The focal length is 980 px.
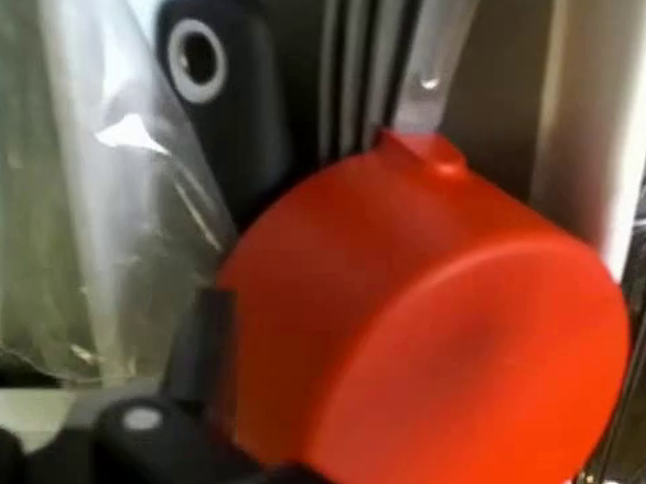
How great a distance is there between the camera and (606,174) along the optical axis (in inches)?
8.49

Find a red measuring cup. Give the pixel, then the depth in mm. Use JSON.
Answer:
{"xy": [435, 339], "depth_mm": 189}

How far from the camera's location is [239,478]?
3.87 inches

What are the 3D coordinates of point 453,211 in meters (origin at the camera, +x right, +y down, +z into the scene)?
(0.026, -0.006, 0.197)

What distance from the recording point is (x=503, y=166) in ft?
0.774

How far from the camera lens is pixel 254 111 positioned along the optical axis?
216 millimetres

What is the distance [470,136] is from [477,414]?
0.067 m

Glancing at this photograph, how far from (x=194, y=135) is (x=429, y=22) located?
0.185 ft

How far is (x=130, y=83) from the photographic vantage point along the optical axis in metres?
0.199

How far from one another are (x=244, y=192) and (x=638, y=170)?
0.087 m

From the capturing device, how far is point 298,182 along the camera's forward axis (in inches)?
8.91

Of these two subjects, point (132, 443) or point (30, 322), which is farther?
point (30, 322)

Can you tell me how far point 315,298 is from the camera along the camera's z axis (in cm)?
19.2

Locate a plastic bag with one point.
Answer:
(35, 72)

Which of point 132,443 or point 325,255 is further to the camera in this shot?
point 325,255

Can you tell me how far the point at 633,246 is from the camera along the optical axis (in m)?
0.253

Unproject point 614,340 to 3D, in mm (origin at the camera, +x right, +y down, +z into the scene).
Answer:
(64, 22, 218)

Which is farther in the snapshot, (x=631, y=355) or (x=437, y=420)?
(x=631, y=355)

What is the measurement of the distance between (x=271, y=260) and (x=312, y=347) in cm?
2.6
